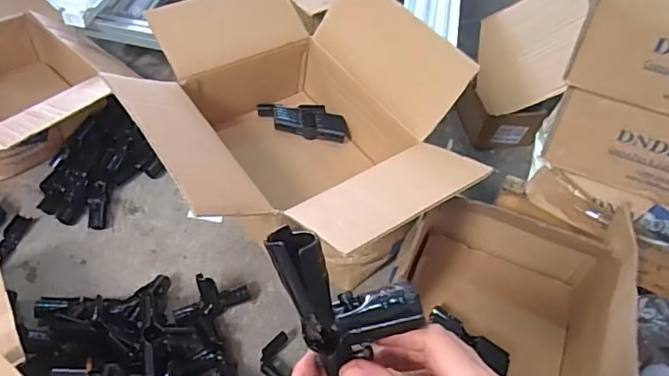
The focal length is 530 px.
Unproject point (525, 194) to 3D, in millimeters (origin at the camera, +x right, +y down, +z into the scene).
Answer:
(317, 13, 916)

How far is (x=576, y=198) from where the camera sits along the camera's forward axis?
0.85 metres

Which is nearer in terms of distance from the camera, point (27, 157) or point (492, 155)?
point (27, 157)

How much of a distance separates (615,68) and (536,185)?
261 mm

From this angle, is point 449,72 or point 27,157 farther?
point 27,157

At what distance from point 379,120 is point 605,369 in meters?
0.49

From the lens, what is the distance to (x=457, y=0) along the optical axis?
1.27m

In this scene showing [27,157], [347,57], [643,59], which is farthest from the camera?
[27,157]

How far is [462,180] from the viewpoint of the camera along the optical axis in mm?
719

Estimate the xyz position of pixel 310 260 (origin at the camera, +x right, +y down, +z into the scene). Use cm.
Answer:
(-1.4, 4.3, 30.5)

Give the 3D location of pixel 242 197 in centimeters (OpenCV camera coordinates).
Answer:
(-12.3, 1.3, 69.2)

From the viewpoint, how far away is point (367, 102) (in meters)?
0.92

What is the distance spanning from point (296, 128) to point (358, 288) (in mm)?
313

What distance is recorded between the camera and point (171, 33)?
2.789 feet

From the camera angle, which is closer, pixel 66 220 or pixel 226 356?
pixel 226 356

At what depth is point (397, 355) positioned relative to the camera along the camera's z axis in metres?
0.35

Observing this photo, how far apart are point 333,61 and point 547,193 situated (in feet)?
1.37

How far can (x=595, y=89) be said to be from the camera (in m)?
0.71

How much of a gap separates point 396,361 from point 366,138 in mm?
648

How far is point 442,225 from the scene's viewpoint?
0.97 meters

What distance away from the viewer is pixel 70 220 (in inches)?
37.69

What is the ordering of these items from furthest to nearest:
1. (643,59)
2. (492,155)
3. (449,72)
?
(492,155) → (449,72) → (643,59)

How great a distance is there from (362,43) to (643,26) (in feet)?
1.27
